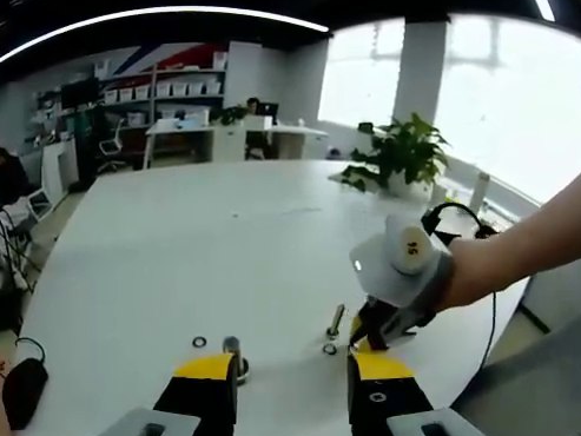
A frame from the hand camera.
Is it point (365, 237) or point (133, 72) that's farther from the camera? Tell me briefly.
Point (133, 72) is further.
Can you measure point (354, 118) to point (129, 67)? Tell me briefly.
They're about 4.75 m apart.
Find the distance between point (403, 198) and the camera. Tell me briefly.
The camera is 0.94 m from point (403, 198).
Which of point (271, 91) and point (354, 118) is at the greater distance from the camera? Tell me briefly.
Point (271, 91) is the farther one.
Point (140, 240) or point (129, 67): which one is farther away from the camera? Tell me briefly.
Point (129, 67) is further away.
